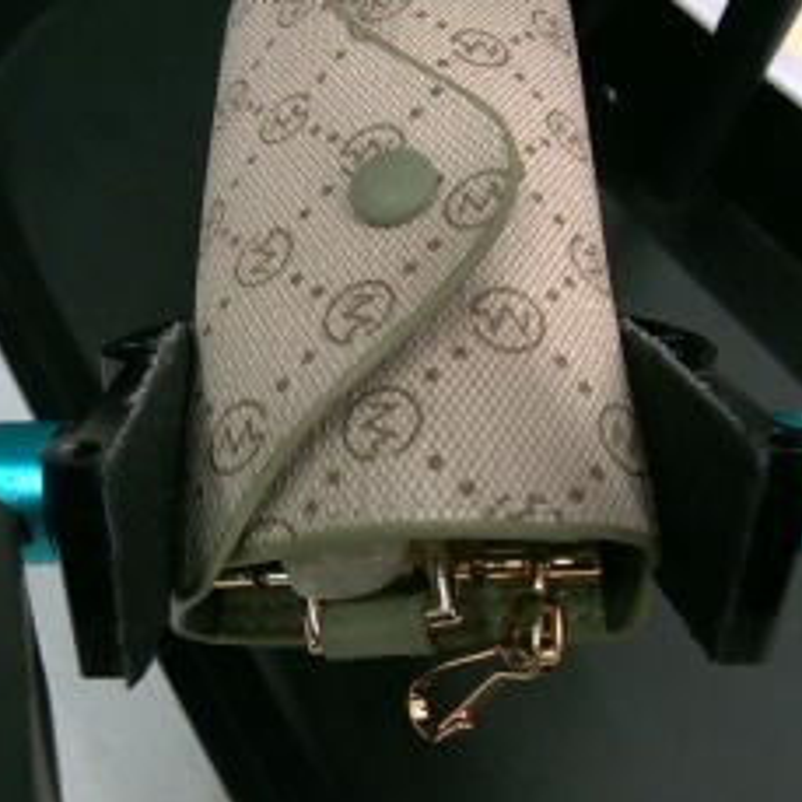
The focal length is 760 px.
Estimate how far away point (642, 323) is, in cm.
10.1
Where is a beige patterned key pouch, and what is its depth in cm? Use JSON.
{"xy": [418, 481], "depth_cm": 8.4}
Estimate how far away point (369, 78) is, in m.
0.108
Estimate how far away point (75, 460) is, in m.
0.074
